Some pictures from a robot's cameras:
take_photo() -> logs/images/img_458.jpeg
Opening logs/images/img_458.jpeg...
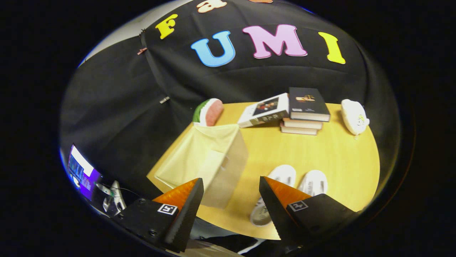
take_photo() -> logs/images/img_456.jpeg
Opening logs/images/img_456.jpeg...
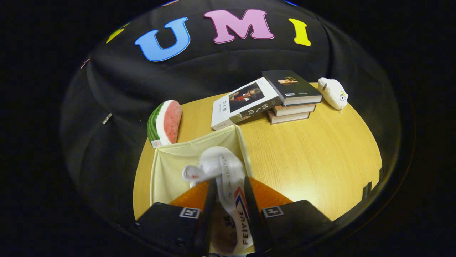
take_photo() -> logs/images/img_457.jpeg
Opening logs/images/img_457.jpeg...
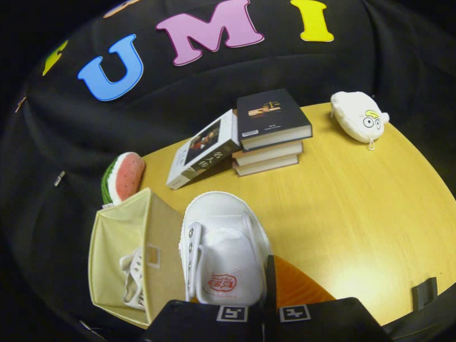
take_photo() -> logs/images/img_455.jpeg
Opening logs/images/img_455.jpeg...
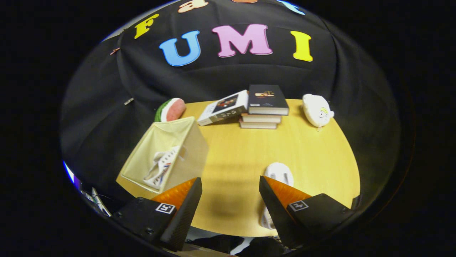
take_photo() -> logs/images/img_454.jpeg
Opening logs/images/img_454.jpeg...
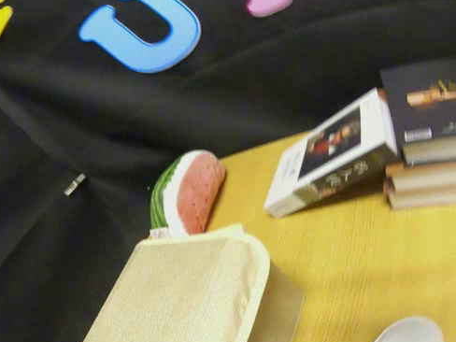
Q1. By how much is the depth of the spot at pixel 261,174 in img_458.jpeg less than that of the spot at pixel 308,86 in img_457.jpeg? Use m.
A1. 0.292

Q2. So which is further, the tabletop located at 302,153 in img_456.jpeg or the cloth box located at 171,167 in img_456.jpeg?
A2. tabletop

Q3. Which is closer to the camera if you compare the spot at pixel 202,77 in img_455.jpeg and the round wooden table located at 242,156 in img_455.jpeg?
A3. round wooden table located at 242,156 in img_455.jpeg

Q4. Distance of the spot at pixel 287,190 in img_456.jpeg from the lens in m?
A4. 0.258

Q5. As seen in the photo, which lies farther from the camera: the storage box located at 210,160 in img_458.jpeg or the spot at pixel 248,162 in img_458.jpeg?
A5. storage box located at 210,160 in img_458.jpeg

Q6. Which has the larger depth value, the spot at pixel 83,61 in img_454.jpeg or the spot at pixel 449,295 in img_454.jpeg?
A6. spot at pixel 83,61 in img_454.jpeg

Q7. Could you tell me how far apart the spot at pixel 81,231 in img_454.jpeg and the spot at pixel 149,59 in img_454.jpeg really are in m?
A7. 0.709

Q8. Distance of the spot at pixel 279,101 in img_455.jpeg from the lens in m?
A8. 0.440

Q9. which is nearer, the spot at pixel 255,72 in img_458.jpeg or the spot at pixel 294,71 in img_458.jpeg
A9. spot at pixel 294,71 in img_458.jpeg

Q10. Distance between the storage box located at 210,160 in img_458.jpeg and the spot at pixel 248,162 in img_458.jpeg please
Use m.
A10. 0.168

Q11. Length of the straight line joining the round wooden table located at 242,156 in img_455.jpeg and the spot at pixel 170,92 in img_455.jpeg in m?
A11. 0.799

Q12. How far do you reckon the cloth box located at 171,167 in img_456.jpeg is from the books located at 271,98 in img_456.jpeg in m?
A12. 0.358

